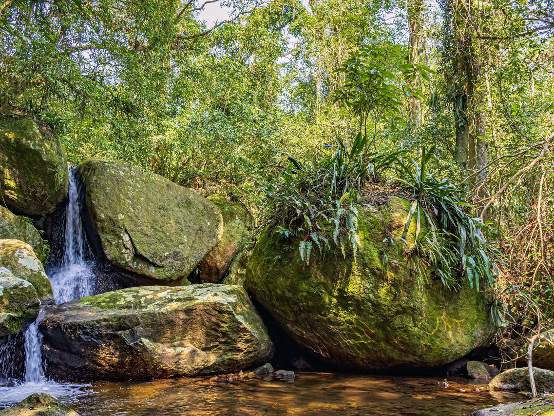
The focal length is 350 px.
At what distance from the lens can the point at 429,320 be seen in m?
4.11

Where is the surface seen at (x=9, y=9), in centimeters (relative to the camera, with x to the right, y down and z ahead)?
(-442, -328, 591)

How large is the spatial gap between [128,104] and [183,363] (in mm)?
5608

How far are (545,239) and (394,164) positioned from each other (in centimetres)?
201

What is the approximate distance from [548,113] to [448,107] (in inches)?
74.8

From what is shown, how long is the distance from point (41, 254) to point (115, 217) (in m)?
1.32

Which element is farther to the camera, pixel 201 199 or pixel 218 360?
pixel 201 199

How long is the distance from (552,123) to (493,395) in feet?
11.2

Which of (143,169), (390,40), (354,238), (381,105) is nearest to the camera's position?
(354,238)

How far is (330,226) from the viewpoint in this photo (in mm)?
4429

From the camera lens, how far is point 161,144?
25.7 ft

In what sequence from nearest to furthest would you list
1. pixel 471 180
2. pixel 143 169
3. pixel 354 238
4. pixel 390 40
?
pixel 354 238, pixel 471 180, pixel 143 169, pixel 390 40

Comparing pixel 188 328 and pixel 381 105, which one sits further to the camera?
pixel 381 105

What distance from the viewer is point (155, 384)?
3875 millimetres

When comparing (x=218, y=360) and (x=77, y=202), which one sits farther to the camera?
(x=77, y=202)

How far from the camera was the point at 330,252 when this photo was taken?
14.3 feet

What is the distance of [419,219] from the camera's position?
4319 mm

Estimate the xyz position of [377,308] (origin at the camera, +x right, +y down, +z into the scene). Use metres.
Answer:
(1.19, 1.18, 4.14)

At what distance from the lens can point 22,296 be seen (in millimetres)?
3978

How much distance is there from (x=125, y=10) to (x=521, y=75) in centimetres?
854

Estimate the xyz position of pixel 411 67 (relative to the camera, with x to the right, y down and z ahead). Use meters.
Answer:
(1.60, -1.67, 4.15)

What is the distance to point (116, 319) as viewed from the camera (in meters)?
4.06

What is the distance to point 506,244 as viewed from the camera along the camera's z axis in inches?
195
